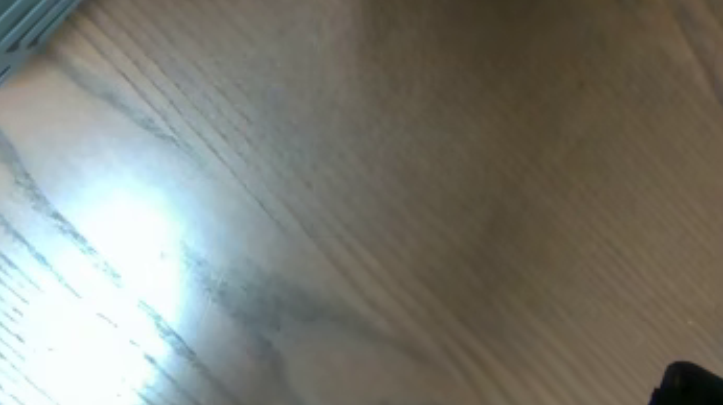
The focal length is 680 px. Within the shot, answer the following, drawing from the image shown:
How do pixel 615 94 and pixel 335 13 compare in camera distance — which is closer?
pixel 335 13

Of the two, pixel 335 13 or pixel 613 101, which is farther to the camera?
pixel 613 101

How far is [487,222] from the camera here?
32.1 centimetres

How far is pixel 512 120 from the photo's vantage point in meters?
0.313

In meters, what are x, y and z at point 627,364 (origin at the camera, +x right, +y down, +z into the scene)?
(0.129, 0.079, 0.344)

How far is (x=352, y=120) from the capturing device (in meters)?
0.304

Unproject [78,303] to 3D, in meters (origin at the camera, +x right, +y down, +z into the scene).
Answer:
(-0.131, 0.047, 0.307)

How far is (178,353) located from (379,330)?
9.5 centimetres

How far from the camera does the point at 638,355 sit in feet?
1.128

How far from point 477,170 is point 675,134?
3.73 inches

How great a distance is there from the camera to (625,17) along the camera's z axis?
0.309 m

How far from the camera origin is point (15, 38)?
0.228m

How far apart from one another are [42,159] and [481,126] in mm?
197

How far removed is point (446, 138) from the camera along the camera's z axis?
31.1 cm

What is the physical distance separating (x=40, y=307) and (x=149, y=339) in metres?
0.052

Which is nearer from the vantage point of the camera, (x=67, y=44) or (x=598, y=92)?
(x=67, y=44)

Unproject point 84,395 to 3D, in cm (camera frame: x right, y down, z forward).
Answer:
(-13.1, 9.1, 31.6)

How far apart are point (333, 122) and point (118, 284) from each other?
12.4 cm

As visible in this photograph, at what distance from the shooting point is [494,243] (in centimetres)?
32.4

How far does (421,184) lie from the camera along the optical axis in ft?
1.031

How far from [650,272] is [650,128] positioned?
6.9 centimetres
